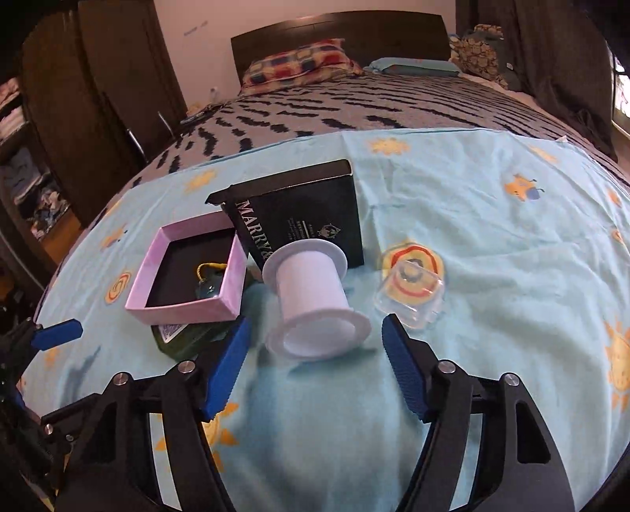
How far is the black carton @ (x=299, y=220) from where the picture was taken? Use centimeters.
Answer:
That's 13.3 cm.
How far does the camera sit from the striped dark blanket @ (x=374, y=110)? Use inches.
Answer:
Roughly 17.4 in.
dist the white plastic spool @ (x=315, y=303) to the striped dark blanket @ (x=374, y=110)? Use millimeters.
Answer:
It comes to 504 mm.
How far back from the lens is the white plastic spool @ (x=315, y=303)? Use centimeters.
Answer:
Maybe 9.5 cm.
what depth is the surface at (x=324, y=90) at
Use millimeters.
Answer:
Roughly 811 mm from the viewpoint.
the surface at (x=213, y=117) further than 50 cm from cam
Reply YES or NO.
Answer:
YES
